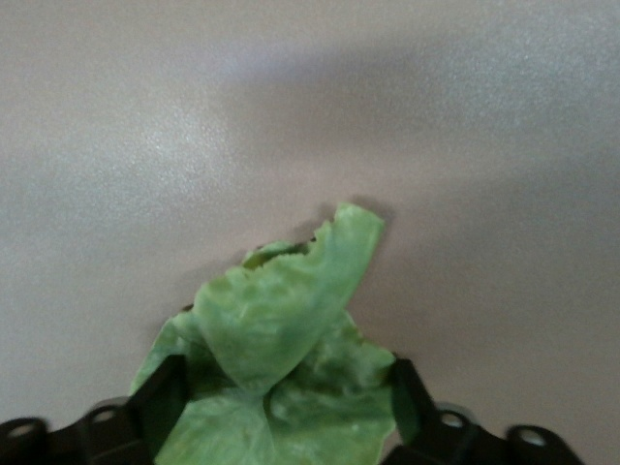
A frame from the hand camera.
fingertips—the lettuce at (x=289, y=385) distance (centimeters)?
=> Roughly 2.6 centimetres
